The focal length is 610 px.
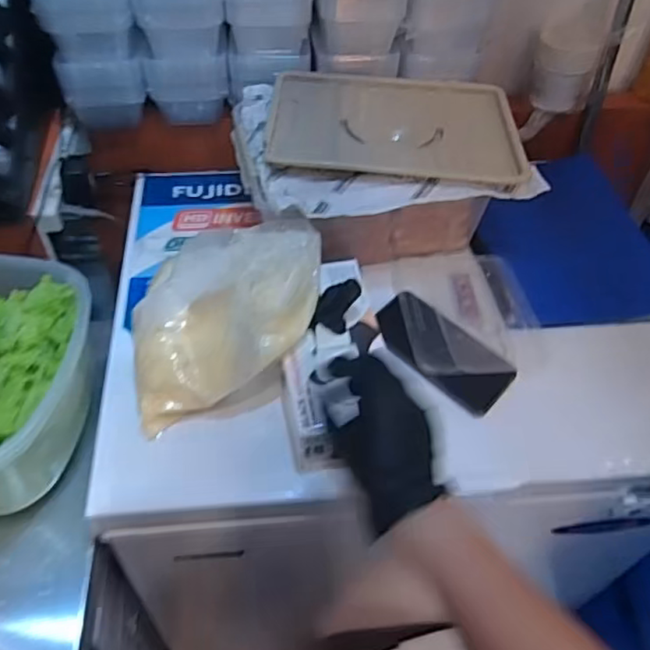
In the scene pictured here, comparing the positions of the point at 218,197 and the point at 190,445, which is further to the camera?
the point at 218,197

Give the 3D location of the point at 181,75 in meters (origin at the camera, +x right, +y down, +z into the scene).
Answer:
(-0.206, -0.357, 0.824)

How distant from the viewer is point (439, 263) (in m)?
0.829

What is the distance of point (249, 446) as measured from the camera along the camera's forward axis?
68.3cm

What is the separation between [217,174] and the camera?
0.909 m

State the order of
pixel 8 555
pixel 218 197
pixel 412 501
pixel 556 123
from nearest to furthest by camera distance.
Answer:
pixel 412 501 < pixel 8 555 < pixel 218 197 < pixel 556 123

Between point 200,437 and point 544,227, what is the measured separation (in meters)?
0.573

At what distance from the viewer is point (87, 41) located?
76.3 cm

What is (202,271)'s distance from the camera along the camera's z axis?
0.664 meters

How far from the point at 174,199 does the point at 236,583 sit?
765 mm

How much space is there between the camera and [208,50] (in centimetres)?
80.2

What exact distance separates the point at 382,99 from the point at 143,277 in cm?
39.0

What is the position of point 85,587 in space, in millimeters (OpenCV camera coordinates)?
(-235, 252, 622)

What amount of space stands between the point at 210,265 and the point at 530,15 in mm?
659

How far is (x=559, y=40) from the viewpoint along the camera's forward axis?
908mm

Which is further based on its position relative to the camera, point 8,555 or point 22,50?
point 22,50

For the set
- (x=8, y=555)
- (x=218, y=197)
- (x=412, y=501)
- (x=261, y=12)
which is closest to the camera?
(x=412, y=501)

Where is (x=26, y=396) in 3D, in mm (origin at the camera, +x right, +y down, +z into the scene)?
(-290, 67, 593)

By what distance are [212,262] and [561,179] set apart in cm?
55.9

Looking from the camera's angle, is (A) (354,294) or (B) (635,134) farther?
(B) (635,134)

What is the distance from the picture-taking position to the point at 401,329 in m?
0.732

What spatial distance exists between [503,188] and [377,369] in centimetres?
32.8

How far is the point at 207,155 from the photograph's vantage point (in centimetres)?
94.9
